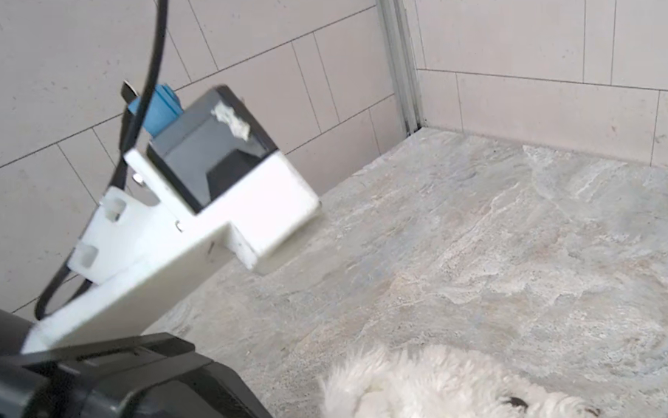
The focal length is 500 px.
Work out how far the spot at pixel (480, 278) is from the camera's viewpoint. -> 47.7 centimeters
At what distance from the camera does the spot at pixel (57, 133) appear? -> 61.2 centimeters
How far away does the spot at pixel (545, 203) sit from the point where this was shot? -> 55.1 centimeters
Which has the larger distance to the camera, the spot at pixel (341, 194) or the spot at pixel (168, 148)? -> the spot at pixel (341, 194)
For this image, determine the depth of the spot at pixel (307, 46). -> 76.5 centimeters
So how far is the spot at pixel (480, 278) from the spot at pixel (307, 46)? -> 42.7 centimeters
